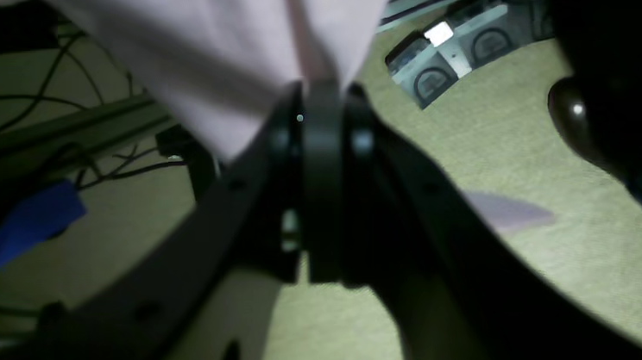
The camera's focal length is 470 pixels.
### Which one's further back, pixel [541, 171] or pixel [46, 183]?
Pixel [541, 171].

### Is the floor at pixel [558, 242] more than 60 inches from where the picture was taken?
No.

### Work out how far pixel [464, 162] is from the camera's viewpoint. (in inches) No need to be exact.
38 inches.

### How far away does pixel [63, 172] sit from the point where this was shot? (in inches) No need to be exact.
18 inches.

### How far away from the viewer does pixel [160, 269] sit? (in inches) No need to be exact.
3 inches.

### What's the camera's distance to pixel [297, 300]? (in inches) No need to be exact.
44 inches.

### I need the actual distance from the floor at pixel [558, 242] to pixel [160, 269], not the on-screen one. (in inches) No need to be exact.
42 inches.

